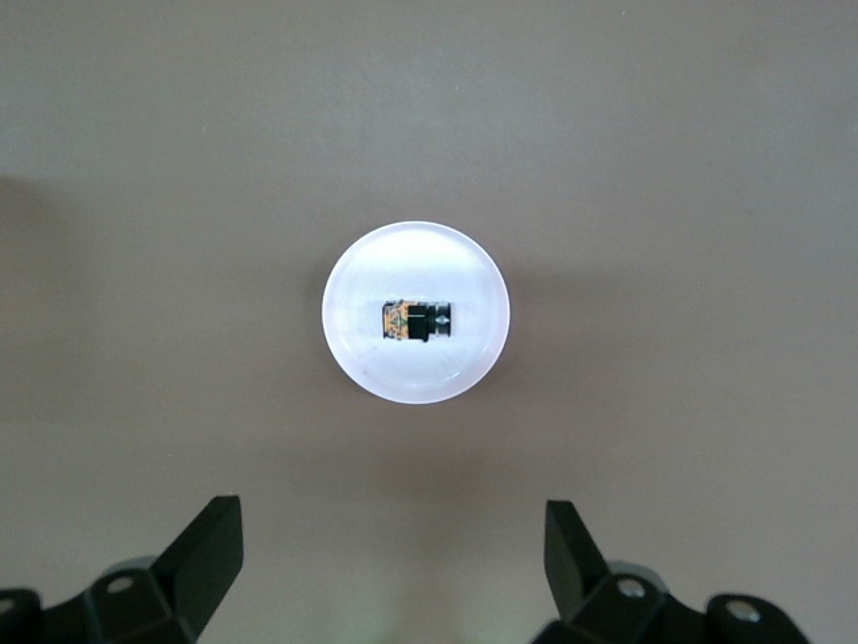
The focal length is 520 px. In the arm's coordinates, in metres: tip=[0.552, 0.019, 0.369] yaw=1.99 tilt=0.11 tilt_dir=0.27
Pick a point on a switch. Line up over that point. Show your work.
Switch: at (414, 322)
Spot straight below the gripper: (423, 305)
Error right in the image ≈ -0.008 m
Error up in the image ≈ -0.016 m
Image right, in the arm's axes = (cos(yaw), sin(yaw)) = (cos(1.99), sin(1.99)) = (-0.407, 0.913)
Image up, in the arm's axes = (-sin(yaw), cos(yaw)) = (-0.913, -0.407)
Move = error right × image right + error up × image up = -0.008 × (-0.407, 0.913) + (-0.016) × (-0.913, -0.407) = (0.018, -0.001) m
New position = tip + move = (0.552, 0.019) + (0.018, -0.001) = (0.570, 0.018) m
Distance to move = √(0.018² + (-0.001)²) = 0.018 m
Lined up before the move (within 0.02 m)? 0.018 < 0.02, so yes
